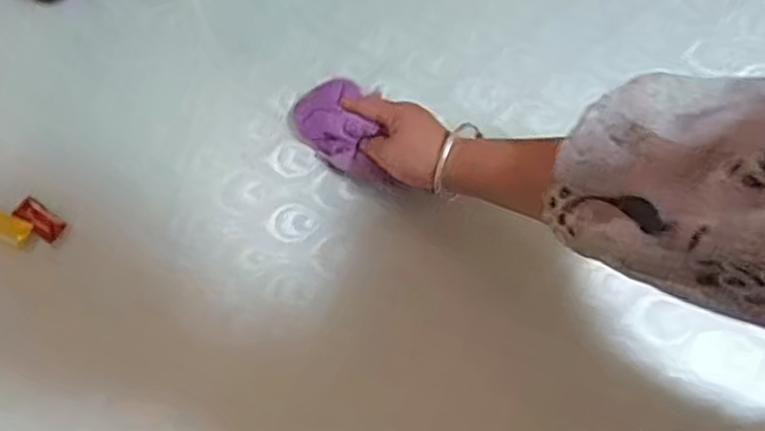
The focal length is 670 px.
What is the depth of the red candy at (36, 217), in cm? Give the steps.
Edge pixels: (18, 204), (61, 237)
True size ≈ 5.3 cm
Apparent size = √((61 - 18)² + (237 - 204)²) = 54 px
Depth = focal length × true size / apparent size = 670 × 5.3 / 54 = 65.8 cm
